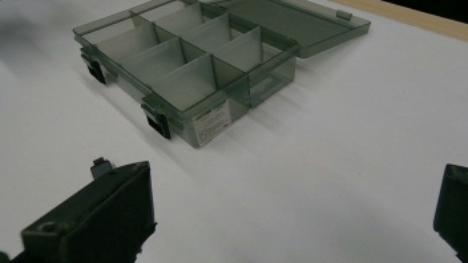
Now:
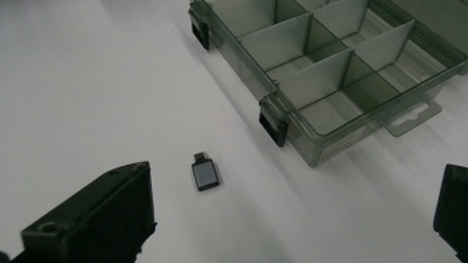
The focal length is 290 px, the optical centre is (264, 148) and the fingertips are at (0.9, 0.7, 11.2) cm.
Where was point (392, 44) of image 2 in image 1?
[251, 47]
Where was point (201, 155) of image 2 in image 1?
[100, 160]
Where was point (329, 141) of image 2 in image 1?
[193, 117]
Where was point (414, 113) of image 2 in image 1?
[264, 87]
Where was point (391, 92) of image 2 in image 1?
[240, 74]
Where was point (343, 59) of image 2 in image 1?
[207, 62]
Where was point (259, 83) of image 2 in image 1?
[138, 91]
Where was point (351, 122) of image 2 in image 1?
[208, 98]
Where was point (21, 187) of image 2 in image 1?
out of view
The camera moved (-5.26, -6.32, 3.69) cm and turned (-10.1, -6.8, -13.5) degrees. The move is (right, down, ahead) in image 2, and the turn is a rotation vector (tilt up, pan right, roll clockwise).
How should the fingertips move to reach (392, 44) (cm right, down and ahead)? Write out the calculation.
In image 1: (251, 47)
Lens distortion: small
With the camera's turn undone = (251, 47) rotated by (10.1, 6.8, 13.5) degrees = (318, -11)
Disparity in x = 318 - 392 = -74 px
Pixels from centre = 318 - 264 = 54 px
Depth = (focal length · move right - pixels from centre · move ahead) / disparity = (290 · (-5.26) - 54 · 3.69) / (-74) = (-1525.4 - 199.26) / (-74) = -1724.66 / (-74) = 23.3 cm
Right of the camera ≈ 10.5 cm
Down from the camera ≈ -8.5 cm
Offset = (right, down, depth) - fingertips = (10.5, -8.5, 23.3) - (0.9, 0.7, 11.2) = (9.6, -9.2, 12.1) cm
Between the fingers? no
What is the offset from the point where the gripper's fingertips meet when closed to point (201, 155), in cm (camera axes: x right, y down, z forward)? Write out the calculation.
In image 1: (100, 160)
Lens distortion: small
With the camera's turn undone = (100, 160) rotated by (10.1, 6.8, 13.5) degrees = (147, 76)
Disparity in y = 76 - 155 = -79 px
Pixels from centre = 76 - 148 = -72 px
Depth = (focal length · move down - pixels from centre · move ahead) / disparity = (290 · (-6.32) - (-72) · 3.69) / (-79) = (-1832.8 - (-265.68)) / (-79) = -1567.12 / (-79) = 19.8 cm
Right of the camera = (x - centre x) · depth / focal length = (201 - 264) · 19.8 / 290 = -4.3 cm
Down from the camera = (y - centre y) · depth / focal length = (155 - 148) · 19.8 / 290 = 0.5 cm
Offset = (right, down, depth) - fingertips = (-4.3, 0.5, 19.8) - (0.9, 0.7, 11.2) = (-5.2, -0.2, 8.6) cm
Between the fingers? no
